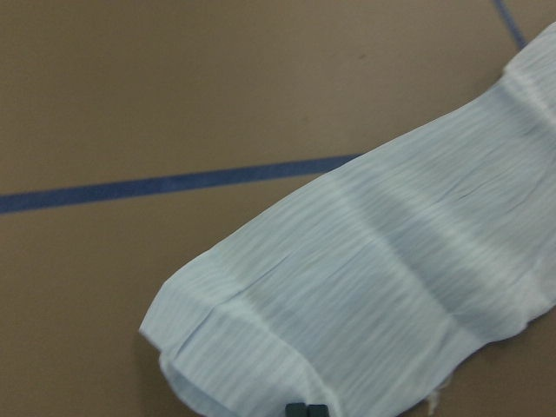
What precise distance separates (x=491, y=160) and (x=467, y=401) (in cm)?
14.4

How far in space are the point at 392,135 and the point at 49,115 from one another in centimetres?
20.1

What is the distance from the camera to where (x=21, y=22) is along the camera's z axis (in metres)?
0.237

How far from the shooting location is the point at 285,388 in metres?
0.160

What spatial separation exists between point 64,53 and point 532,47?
33.5 centimetres

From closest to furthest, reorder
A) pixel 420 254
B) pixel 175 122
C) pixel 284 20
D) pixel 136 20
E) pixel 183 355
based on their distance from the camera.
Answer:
pixel 183 355
pixel 420 254
pixel 175 122
pixel 136 20
pixel 284 20

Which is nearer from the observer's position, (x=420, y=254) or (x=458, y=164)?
(x=420, y=254)

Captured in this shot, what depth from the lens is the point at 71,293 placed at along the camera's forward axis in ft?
0.613

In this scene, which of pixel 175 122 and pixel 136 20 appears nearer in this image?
pixel 175 122

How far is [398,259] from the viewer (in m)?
0.208

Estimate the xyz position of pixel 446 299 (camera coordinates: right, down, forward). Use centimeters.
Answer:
(8.7, 4.5, 20.8)

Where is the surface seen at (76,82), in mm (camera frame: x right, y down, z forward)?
(-115, -73, 229)

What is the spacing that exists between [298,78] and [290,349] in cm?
17.3

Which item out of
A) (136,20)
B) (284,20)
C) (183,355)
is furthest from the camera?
(284,20)

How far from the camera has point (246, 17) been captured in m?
0.275

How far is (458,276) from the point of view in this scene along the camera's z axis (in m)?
0.209

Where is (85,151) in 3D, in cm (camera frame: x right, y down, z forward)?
(-10.2, -3.1, 21.4)

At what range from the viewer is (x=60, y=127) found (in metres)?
0.217

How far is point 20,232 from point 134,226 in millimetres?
52

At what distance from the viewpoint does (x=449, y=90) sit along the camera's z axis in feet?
0.940

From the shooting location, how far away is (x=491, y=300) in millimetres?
210

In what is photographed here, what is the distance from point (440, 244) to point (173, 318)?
140mm

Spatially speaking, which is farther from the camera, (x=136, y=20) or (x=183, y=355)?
(x=136, y=20)
